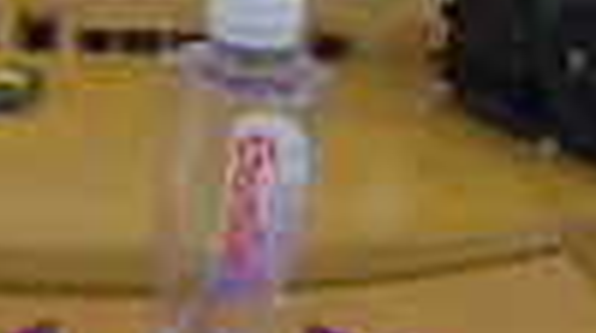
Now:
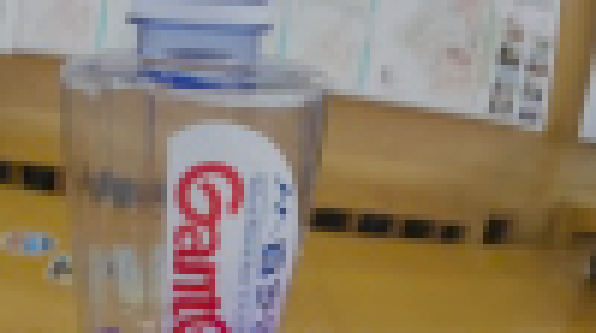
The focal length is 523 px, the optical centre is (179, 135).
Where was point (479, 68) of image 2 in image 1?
out of view
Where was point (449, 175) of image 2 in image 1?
out of view
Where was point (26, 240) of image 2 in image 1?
out of view
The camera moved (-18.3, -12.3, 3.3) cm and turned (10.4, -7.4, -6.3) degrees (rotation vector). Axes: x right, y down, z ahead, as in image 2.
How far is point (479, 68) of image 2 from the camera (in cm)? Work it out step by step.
Same point in image 1: out of view, so can't triangulate
Depth ≈ 68.5 cm
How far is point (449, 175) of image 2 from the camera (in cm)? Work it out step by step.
Same point in image 1: out of view, so can't triangulate
Depth ≈ 73.7 cm
